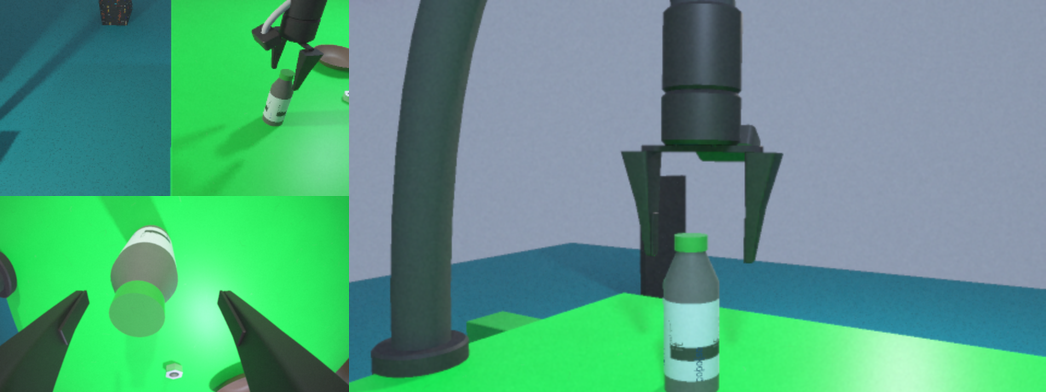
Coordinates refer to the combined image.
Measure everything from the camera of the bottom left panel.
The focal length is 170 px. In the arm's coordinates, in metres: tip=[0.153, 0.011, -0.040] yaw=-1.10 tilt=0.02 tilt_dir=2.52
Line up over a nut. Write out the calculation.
Nut: pixel (173, 368)
Going straight down, the gripper lands at: (154, 273)
Offset right in the image ≈ 0.031 m
Offset up in the image ≈ -0.234 m
Image right, in the arm's axes = (cos(yaw), sin(yaw)) = (cos(-1.10), sin(-1.10)) = (0.454, -0.891)
Image up, in the arm's axes = (-sin(yaw), cos(yaw)) = (0.891, 0.454)
Move = offset right × image right + offset up × image up = 0.031 × (0.454, -0.891) + (-0.234) × (0.891, 0.454) = (-0.194, -0.134) m
New position = tip + move = (0.153, 0.011) + (-0.194, -0.134) = (-0.041, -0.123) m
Length of the move = √((-0.194)² + (-0.134)²) = 0.236 m
Lined up to begin with (within 0.02 m)? 0.236 ≥ 0.02, so no
